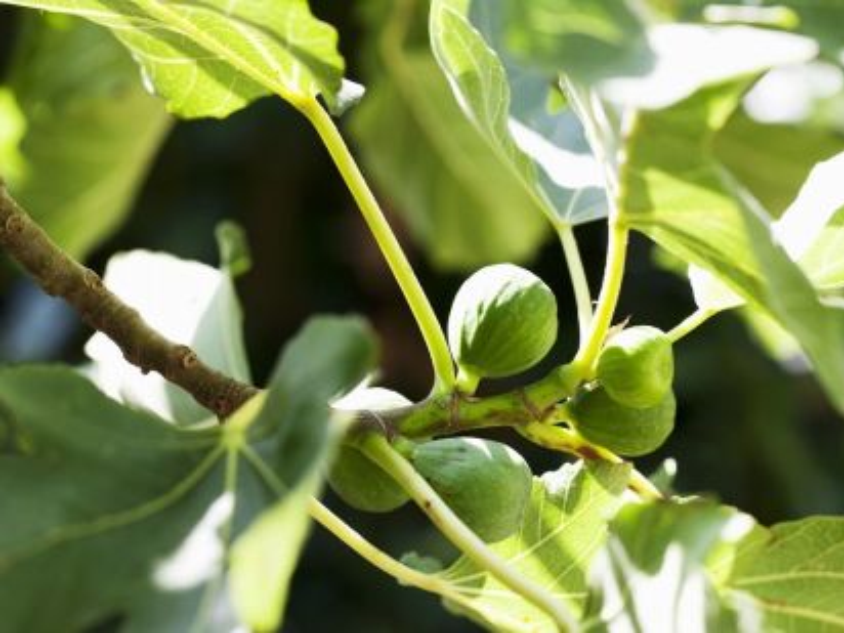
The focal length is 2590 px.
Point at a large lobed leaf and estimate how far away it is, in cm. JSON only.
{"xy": [736, 234], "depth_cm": 70.0}
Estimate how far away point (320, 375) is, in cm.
67.4
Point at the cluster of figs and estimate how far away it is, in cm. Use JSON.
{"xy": [504, 351], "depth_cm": 77.4}
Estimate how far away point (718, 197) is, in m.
0.690
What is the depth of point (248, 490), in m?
0.690
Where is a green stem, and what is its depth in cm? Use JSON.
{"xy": [386, 246], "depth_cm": 78.6}
